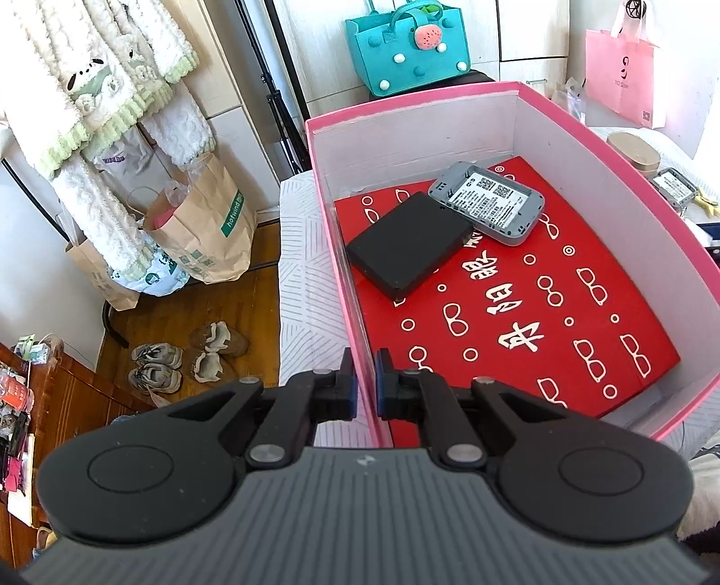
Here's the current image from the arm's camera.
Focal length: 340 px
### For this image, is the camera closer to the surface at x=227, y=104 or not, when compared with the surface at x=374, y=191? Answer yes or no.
No

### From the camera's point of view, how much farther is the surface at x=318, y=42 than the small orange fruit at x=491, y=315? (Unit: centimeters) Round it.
I can't spot any small orange fruit.

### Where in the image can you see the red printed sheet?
x=540, y=315

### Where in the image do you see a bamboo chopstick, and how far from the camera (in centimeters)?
I'd need a view that shows the bamboo chopstick, and this one doesn't.

